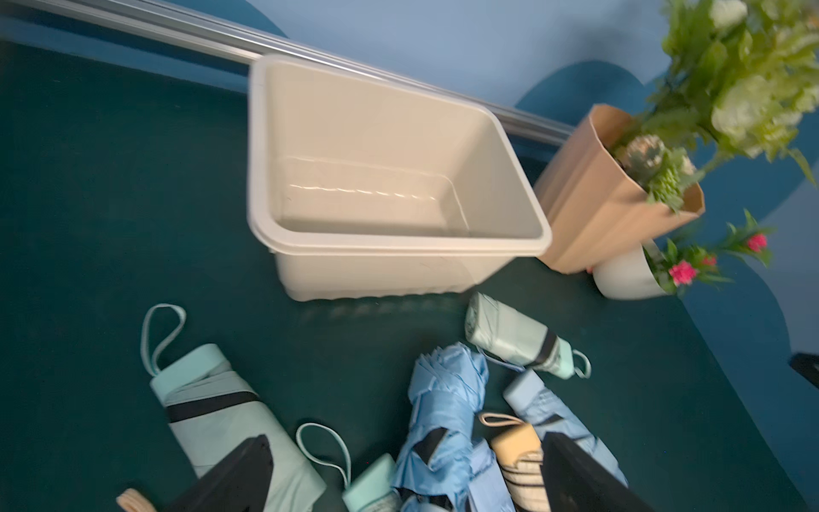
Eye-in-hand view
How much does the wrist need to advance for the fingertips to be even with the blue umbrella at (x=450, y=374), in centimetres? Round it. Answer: about 14 centimetres
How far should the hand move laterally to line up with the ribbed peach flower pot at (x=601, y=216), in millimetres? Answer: right by 268 millimetres
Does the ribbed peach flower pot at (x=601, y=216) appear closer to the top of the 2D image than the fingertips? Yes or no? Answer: yes
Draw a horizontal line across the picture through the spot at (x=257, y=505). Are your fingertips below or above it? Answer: above
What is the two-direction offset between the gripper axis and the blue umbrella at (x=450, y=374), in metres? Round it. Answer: right by 0.04 metres, down by 0.12 metres
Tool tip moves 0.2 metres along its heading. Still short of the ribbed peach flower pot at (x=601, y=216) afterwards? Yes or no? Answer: yes
